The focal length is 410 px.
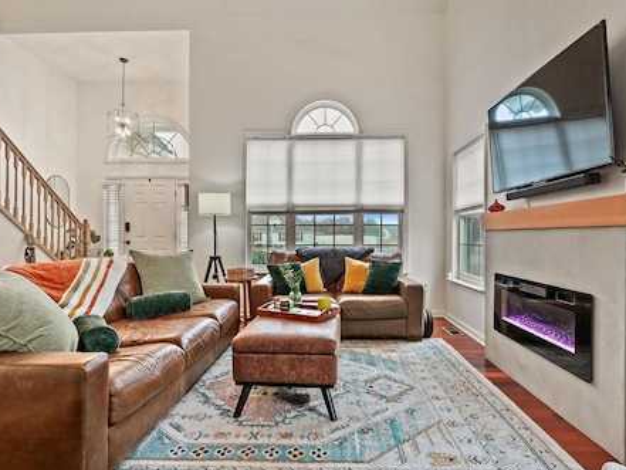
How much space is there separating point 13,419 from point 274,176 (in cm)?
408

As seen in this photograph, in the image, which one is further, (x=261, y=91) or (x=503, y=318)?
(x=261, y=91)

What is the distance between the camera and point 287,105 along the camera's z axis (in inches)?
207

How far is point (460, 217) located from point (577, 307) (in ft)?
8.72

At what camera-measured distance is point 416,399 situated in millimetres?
2595

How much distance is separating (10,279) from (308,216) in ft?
12.1

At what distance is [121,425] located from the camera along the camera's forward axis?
70.8 inches

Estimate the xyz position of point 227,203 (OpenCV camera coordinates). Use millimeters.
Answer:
(-1017, -378, 4932)

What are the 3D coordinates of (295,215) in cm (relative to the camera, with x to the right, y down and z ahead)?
(-22, -26, 531)

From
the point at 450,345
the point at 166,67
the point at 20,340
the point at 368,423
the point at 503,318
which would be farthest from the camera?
the point at 166,67

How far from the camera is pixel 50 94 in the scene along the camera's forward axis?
6.60m

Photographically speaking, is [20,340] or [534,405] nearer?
[20,340]

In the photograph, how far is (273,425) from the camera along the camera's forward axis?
2.24 metres

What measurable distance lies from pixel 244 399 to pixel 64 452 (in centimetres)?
99

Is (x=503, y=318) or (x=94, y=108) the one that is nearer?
(x=503, y=318)

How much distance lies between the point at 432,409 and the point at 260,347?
1103 millimetres

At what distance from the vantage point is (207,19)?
5.26m

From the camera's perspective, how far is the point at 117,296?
308cm

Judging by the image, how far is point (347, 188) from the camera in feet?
17.2

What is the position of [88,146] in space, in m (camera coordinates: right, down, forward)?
(-3.88, -1.53, 7.16)

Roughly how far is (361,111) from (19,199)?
4.81 m

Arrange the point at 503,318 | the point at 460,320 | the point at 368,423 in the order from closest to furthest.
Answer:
1. the point at 368,423
2. the point at 503,318
3. the point at 460,320

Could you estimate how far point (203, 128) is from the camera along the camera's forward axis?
528 cm
